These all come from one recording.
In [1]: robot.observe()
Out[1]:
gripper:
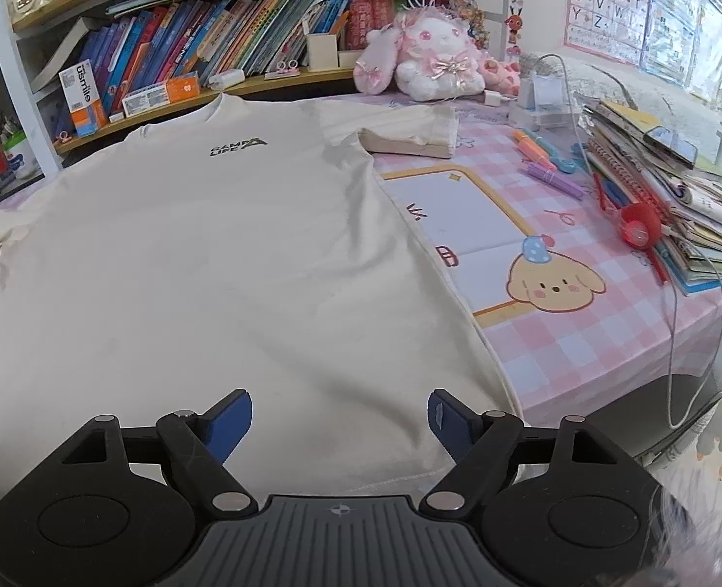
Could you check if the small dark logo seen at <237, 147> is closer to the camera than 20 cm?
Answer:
No.
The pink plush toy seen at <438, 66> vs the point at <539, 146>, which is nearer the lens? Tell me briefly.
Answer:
Going with the point at <539, 146>.
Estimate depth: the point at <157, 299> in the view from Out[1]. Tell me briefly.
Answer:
Maybe 25.8 cm.
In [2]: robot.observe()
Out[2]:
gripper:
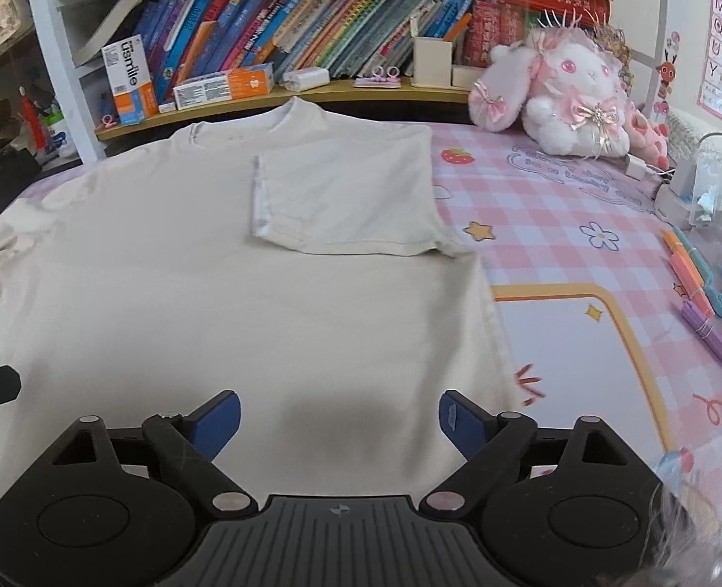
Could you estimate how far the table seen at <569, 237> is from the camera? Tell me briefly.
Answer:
Looks like 27.8 cm.
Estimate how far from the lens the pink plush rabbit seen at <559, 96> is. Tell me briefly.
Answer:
About 34.7 cm.
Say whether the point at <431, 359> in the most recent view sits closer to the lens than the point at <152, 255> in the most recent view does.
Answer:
Yes.
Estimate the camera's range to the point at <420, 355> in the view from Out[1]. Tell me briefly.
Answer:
The camera is 22.4 cm from the point at <420, 355> in the view from Out[1].
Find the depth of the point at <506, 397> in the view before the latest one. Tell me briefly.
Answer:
I'd say 20.0 cm.
